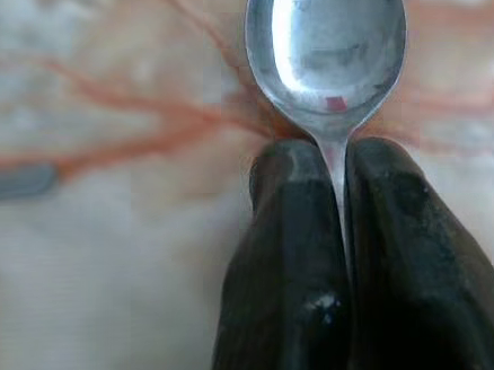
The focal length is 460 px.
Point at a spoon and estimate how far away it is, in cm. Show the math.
Location: (327, 17)
Opposite edges: (252, 67), (381, 103)
Size in the image = √((381 - 252)² + (103 - 67)²) = 134 px
Physical size ≈ 3.8 cm
Distance = focal length × physical size / size in the image = 460 × 3.8 / 134 = 13.0 cm
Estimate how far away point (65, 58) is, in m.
0.150
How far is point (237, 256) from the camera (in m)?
0.078
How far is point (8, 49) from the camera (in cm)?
15.4
